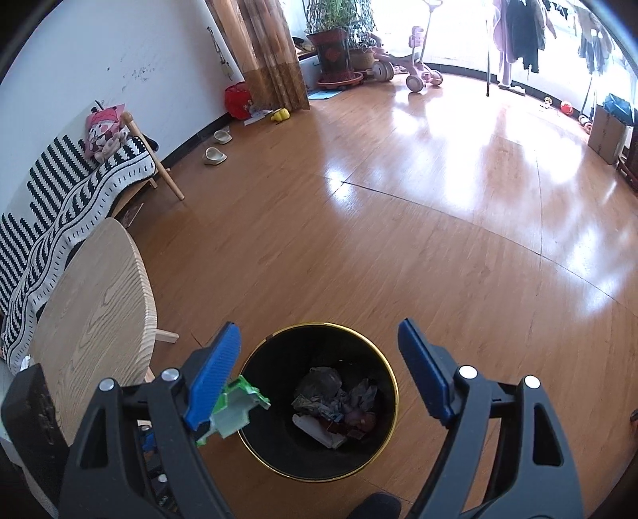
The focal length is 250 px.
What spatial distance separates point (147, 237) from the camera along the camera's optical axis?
3.750 feet

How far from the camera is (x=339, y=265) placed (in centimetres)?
73.1

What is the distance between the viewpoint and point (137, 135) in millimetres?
870

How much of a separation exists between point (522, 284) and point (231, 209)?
3.803 feet

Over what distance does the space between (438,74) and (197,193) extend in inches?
83.72

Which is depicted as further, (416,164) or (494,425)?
(416,164)

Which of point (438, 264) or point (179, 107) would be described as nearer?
point (438, 264)

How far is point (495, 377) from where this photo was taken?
433 millimetres

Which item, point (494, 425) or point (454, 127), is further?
point (454, 127)

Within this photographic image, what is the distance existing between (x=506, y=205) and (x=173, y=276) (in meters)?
1.360

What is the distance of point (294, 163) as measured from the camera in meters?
1.138

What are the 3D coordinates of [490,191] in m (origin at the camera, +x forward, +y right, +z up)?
(0.762, 0.666, 0.277)

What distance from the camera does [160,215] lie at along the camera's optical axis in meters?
1.233

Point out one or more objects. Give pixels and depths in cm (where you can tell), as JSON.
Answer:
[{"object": "pink tricycle", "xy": [415, 83], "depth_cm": 144.3}, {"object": "striped blanket", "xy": [60, 200]}]

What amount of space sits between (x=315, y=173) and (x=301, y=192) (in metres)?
0.131

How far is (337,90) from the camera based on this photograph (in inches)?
69.05

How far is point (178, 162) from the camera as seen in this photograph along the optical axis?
1.703m

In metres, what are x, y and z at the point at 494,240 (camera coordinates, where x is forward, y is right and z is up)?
(0.644, 0.561, 0.070)
